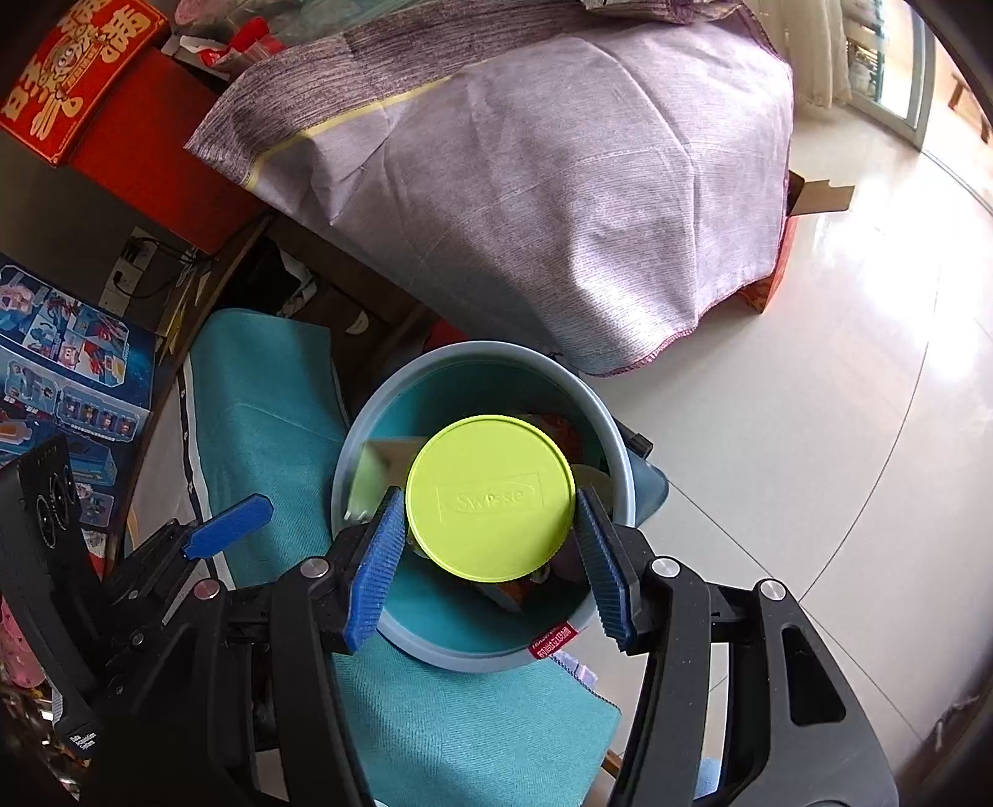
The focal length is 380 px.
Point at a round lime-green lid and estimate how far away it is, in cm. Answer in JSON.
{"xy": [491, 497], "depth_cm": 11.7}
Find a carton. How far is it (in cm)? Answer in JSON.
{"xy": [367, 478], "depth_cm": 29.8}
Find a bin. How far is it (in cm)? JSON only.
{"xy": [435, 646], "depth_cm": 22.5}
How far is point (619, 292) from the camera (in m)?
0.242
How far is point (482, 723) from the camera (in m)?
0.189
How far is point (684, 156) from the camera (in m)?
0.216
